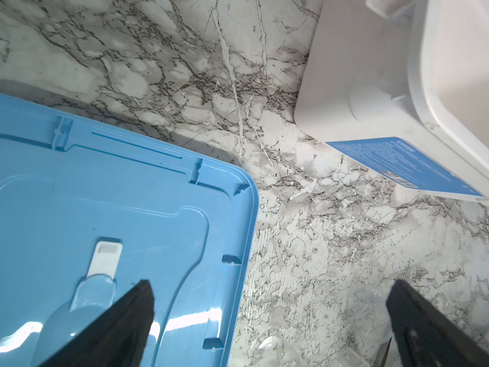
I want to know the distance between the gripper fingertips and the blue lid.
19.3 cm

